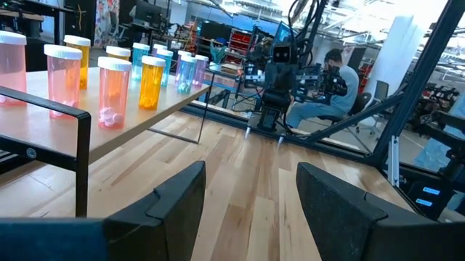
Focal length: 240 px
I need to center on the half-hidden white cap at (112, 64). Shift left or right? Left
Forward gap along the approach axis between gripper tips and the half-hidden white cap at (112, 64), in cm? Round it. About 11 cm
